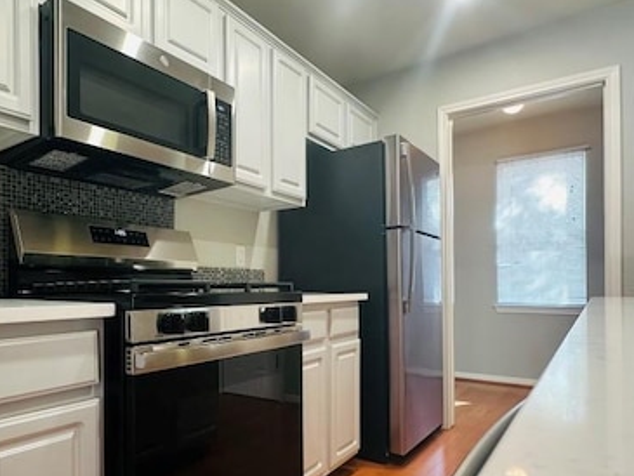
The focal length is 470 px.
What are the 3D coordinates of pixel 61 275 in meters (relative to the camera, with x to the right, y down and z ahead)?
(-0.86, 0.13, 1.48)

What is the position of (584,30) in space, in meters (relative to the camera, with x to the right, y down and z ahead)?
(1.45, -1.12, 2.95)

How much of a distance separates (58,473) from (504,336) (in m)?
4.35

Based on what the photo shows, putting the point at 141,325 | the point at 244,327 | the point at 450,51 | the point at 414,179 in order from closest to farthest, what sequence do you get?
the point at 141,325 < the point at 244,327 < the point at 414,179 < the point at 450,51

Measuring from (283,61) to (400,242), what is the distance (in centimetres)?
109

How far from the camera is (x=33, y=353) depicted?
0.97m

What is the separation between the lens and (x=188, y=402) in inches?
48.2

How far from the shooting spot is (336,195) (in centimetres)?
269

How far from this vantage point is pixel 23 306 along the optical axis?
1.00m

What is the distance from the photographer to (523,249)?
466 centimetres

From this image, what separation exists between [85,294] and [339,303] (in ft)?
4.25

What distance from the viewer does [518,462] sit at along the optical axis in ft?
0.89

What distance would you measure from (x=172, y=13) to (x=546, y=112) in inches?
148

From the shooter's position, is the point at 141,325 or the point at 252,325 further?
the point at 252,325

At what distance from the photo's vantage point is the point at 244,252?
102 inches

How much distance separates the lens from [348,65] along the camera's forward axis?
11.1 ft

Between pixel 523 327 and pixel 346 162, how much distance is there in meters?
2.83

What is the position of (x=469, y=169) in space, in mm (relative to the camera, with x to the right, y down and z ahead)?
(1452, -638, 4944)

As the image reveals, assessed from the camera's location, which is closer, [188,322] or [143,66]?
[188,322]

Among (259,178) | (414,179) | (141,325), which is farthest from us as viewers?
(414,179)

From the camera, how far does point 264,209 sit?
2.68 metres

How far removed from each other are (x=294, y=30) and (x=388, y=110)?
891 mm

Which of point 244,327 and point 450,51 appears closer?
point 244,327
